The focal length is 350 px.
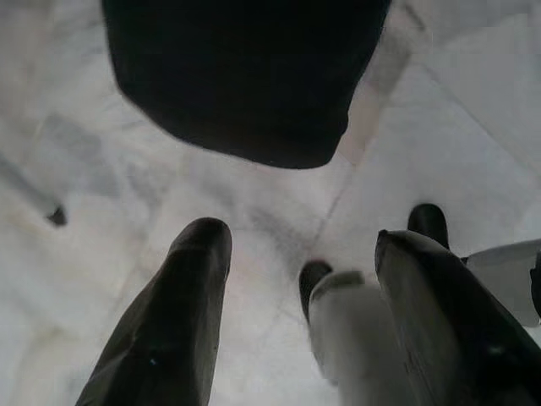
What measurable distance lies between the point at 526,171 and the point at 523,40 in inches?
9.83

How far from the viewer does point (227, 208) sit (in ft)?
2.178

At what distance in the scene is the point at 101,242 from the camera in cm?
67.2

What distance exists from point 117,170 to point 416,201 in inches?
22.70

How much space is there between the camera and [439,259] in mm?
75

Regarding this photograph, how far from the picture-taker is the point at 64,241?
26.50 inches

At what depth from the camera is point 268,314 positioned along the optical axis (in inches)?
26.25

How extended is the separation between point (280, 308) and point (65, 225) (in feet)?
1.468

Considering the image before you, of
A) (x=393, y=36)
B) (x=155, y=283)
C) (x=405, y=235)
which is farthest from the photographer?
(x=393, y=36)

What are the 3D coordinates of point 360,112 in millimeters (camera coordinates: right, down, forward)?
(166, -173, 656)

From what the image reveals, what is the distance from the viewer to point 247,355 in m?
0.670

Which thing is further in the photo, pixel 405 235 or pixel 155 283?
pixel 405 235

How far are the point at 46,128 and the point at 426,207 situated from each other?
2.463ft

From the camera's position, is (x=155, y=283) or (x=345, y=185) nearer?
(x=155, y=283)

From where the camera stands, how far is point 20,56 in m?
0.720

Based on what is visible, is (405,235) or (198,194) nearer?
(405,235)

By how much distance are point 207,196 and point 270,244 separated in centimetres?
15.1

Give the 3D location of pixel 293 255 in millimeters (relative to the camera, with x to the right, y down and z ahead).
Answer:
(40, 98, 662)

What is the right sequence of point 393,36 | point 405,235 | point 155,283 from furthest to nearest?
point 393,36, point 405,235, point 155,283

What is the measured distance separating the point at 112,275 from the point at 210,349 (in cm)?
67.7

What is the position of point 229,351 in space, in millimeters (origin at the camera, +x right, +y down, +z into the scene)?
(-84, 287, 670)

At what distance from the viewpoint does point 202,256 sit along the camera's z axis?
0.076m

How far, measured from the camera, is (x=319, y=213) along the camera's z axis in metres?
0.659
